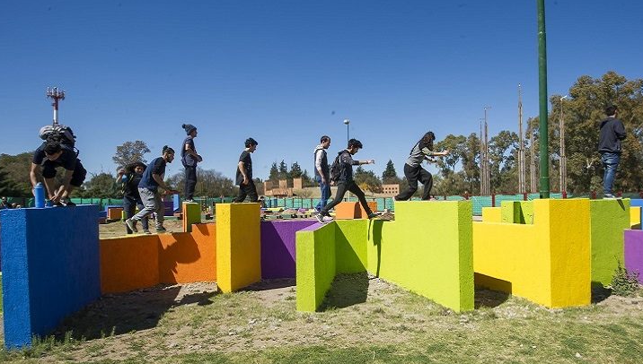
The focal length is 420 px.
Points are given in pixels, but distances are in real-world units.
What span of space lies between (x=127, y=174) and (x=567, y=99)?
38846 millimetres

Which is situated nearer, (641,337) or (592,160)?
(641,337)

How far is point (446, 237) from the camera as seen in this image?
5.89m

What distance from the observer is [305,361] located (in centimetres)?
409

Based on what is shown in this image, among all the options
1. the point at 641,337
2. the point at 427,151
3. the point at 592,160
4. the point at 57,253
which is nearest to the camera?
the point at 641,337

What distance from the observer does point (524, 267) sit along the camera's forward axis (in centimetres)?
622

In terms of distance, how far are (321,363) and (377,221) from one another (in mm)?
4779

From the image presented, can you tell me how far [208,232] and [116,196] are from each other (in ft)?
177

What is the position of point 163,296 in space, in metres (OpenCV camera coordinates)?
(-2.80, 2.03, 7.42)

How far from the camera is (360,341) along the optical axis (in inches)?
186

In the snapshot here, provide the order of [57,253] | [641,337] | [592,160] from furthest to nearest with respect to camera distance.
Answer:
[592,160] > [57,253] > [641,337]

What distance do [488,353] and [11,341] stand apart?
527 cm

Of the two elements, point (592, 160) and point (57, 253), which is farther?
point (592, 160)

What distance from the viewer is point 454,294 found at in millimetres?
5731

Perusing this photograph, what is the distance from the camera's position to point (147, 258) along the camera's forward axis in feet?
26.7

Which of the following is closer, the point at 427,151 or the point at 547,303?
the point at 547,303

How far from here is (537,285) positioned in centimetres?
588

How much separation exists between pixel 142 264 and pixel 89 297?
56.5 inches

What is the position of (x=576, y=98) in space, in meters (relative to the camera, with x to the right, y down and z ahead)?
(22.34, -7.33, 36.31)

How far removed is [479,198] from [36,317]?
27673mm

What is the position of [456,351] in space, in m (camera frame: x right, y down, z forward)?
(1.38, 1.74, 4.25)

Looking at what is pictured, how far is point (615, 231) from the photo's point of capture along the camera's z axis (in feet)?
22.7

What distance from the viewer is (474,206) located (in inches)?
1120
